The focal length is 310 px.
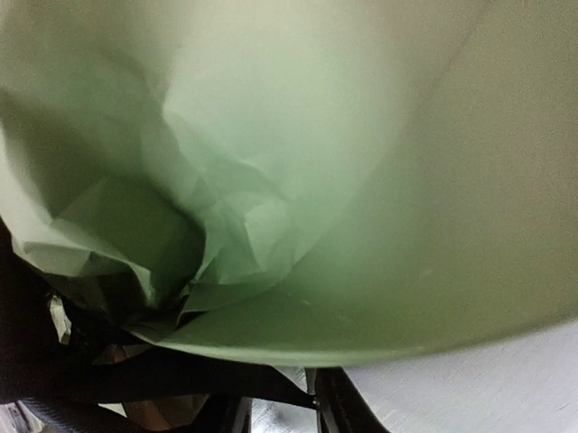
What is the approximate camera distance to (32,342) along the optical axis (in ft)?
0.206

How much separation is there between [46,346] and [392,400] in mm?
111

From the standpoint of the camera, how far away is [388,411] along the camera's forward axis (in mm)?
89

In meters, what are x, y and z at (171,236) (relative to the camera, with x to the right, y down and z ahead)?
(-0.024, 0.004, 0.064)

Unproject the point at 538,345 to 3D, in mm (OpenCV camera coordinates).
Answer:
(77, 39, 66)

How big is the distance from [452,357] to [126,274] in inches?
3.80

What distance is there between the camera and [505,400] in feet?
0.232

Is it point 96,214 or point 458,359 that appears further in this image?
point 458,359

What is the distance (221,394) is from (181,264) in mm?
36

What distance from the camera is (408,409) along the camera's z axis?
0.283 ft

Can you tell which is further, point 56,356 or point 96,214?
point 56,356

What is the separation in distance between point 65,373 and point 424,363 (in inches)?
4.25

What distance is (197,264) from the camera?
7.4 centimetres

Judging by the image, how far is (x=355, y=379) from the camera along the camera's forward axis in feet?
0.311

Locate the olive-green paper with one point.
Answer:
[379, 180]

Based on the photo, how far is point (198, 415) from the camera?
0.203 ft

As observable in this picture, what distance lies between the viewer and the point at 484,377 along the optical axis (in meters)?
0.075
